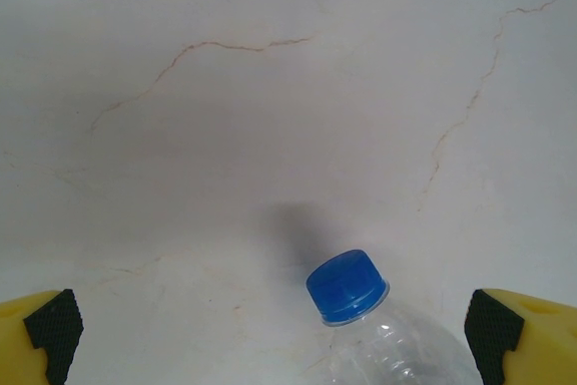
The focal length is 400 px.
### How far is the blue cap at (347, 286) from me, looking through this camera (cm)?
about 15.5 centimeters

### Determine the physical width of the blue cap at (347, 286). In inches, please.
about 1.1 inches

